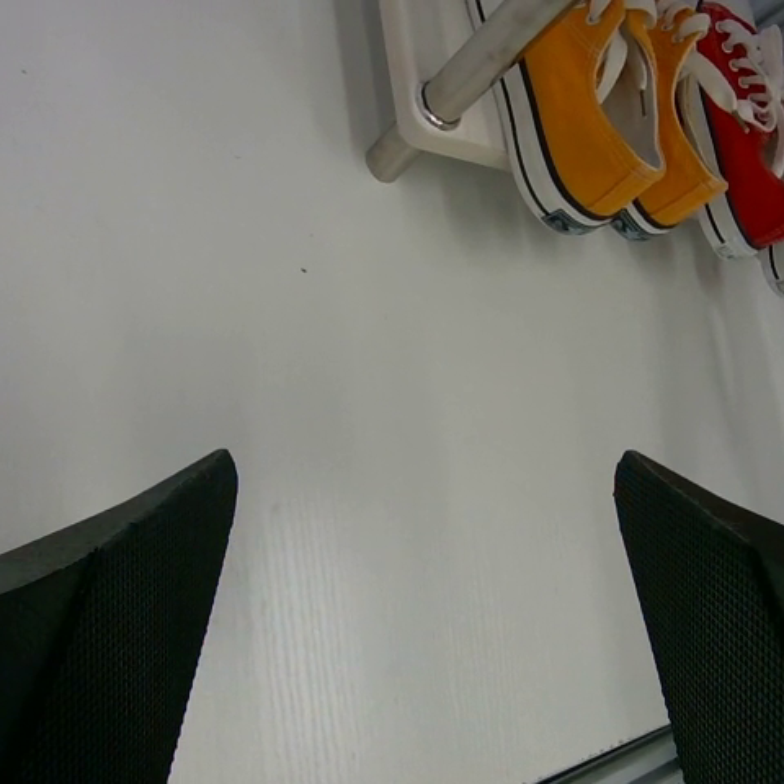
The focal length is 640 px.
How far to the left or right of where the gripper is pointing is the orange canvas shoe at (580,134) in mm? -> right 80
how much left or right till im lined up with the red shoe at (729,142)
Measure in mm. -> right 220
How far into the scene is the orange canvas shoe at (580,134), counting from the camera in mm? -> 337
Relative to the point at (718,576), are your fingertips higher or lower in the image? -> higher
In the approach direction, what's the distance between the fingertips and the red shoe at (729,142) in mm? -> 360
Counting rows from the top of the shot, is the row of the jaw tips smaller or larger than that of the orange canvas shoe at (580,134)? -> larger
